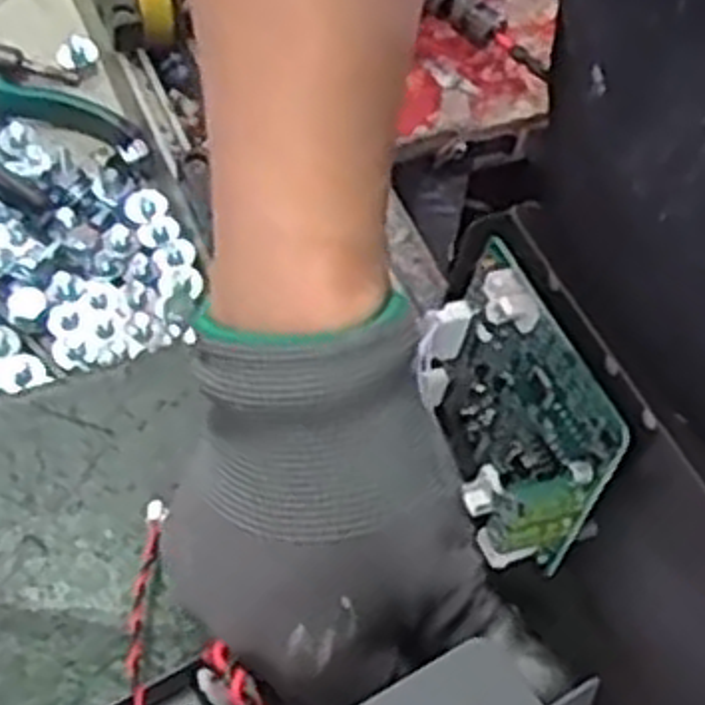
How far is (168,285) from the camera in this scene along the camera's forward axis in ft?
1.838

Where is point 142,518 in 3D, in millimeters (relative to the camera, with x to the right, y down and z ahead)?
(-71, 56, 410)

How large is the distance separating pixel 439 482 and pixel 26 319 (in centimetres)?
29.3

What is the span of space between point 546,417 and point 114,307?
297 millimetres

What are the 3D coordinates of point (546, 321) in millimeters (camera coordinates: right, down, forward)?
(47, -7, 298)

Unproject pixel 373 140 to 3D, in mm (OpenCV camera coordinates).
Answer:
(5, -54, 310)

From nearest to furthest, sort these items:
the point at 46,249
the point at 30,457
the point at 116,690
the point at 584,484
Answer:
1. the point at 584,484
2. the point at 116,690
3. the point at 30,457
4. the point at 46,249

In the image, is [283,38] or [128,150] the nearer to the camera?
[283,38]

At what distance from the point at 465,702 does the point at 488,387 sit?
0.115 meters

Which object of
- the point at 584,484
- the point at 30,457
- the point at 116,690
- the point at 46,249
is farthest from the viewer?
the point at 46,249

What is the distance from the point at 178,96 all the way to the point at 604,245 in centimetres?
38.9

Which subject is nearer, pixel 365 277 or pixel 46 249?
pixel 365 277

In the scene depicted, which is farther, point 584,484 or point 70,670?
point 70,670

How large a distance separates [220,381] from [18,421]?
15.0cm

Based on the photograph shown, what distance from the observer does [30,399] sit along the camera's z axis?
0.434 meters

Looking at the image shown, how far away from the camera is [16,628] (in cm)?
38.4

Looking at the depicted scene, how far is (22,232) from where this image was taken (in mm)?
574

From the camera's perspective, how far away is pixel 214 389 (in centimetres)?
31.0

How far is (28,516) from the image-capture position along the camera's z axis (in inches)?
16.14

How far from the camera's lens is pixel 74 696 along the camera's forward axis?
1.224ft

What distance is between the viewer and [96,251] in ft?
1.881

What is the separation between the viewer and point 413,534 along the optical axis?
307mm

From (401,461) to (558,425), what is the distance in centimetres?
4.0
